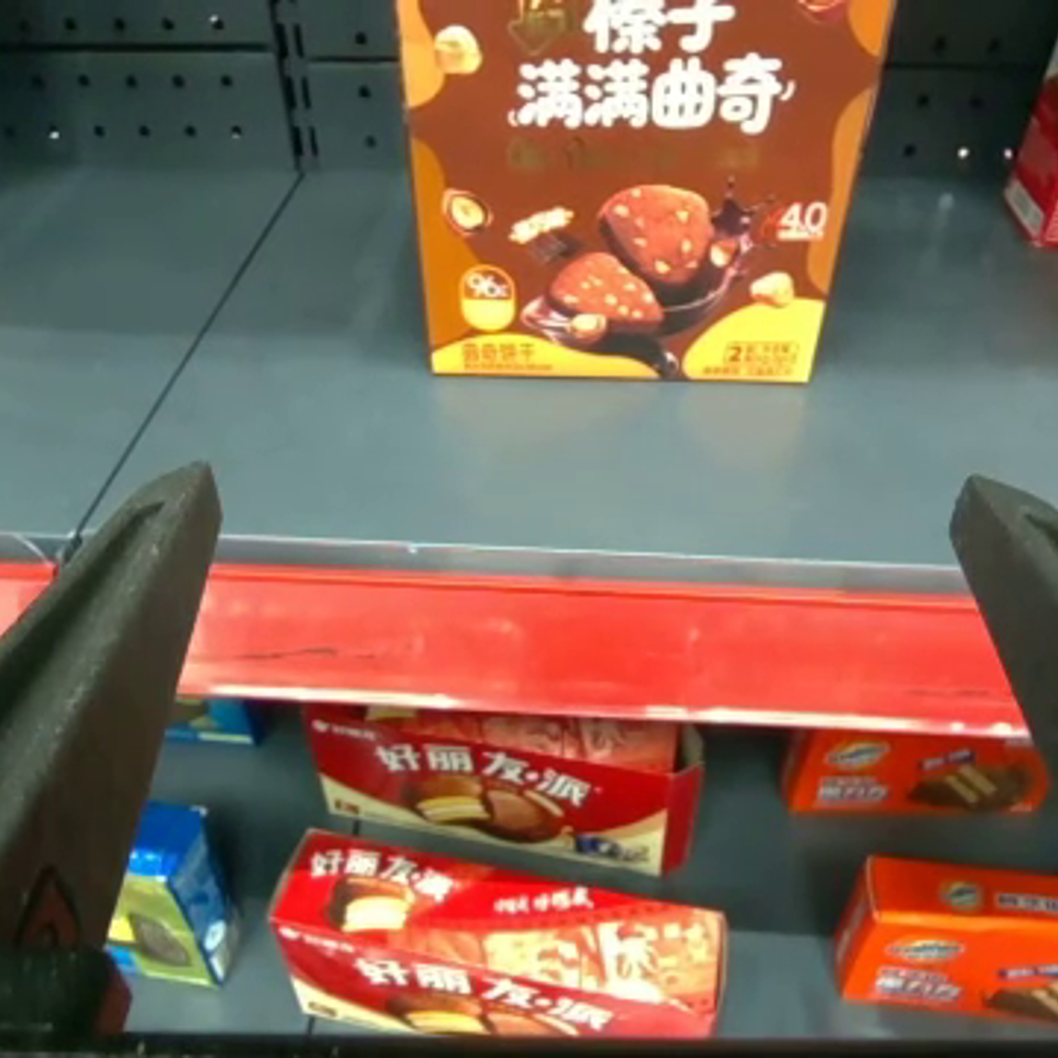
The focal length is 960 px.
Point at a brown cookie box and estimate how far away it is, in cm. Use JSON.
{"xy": [650, 177], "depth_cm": 29.7}
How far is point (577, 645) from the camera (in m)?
0.280
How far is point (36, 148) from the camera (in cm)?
53.3
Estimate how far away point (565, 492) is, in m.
0.301
